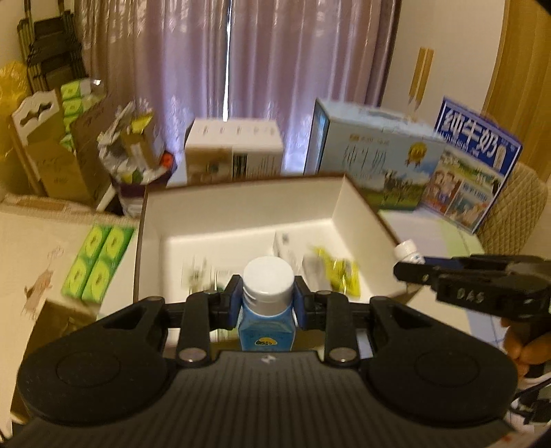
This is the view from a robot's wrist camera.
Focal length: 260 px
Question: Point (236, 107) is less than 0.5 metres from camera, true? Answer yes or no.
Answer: no

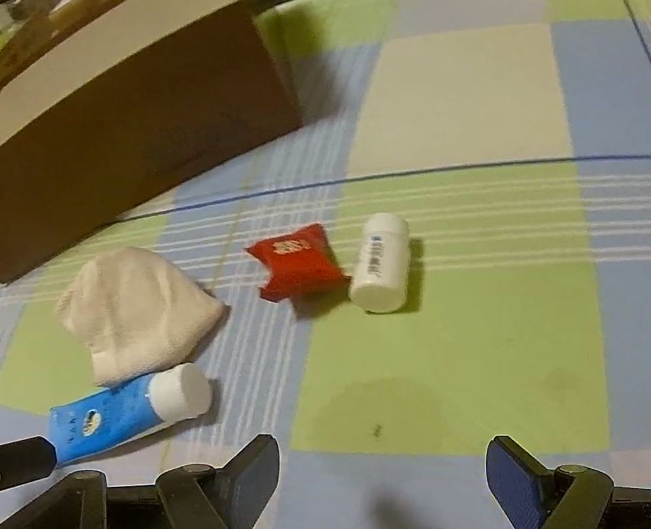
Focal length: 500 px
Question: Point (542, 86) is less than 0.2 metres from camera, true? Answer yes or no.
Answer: no

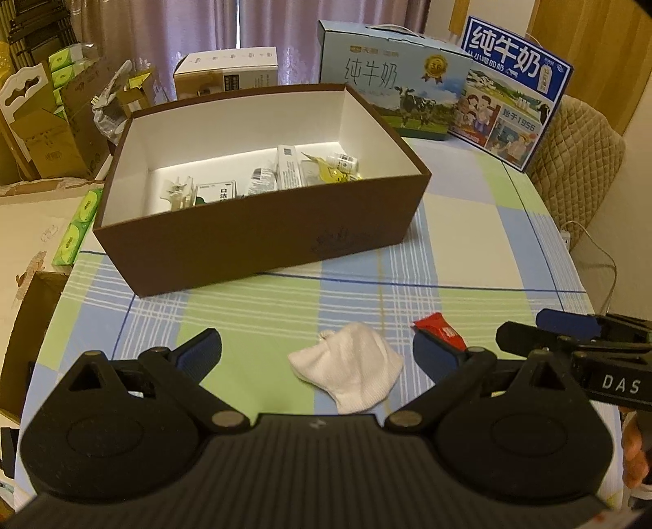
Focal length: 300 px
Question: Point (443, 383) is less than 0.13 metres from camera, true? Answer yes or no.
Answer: yes

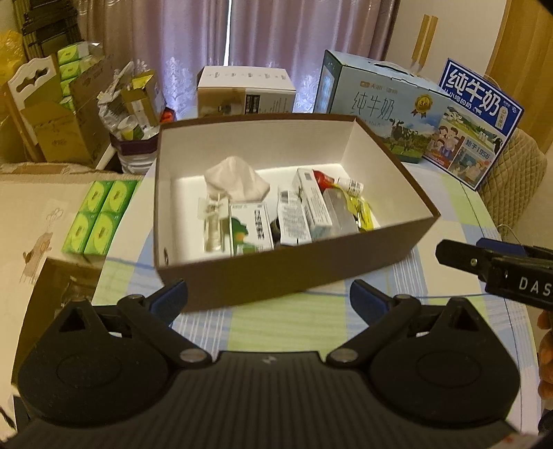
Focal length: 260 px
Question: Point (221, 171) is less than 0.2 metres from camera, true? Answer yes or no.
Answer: no

